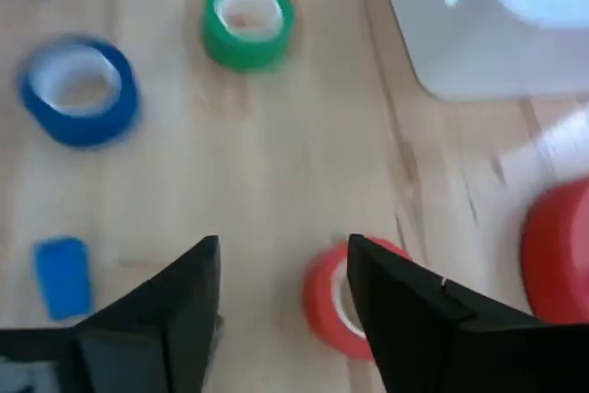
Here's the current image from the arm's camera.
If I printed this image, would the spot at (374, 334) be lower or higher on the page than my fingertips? lower
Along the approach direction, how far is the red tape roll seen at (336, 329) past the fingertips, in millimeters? 44 millimeters
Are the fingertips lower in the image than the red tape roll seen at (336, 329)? no
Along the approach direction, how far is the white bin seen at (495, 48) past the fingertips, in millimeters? 135 millimeters
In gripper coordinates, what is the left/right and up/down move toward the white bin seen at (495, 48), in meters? right by 0.133 meters, up by 0.063 meters
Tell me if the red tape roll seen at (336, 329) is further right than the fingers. yes
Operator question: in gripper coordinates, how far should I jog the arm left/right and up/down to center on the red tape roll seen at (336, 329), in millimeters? right by 28 millimeters, down by 67 millimeters
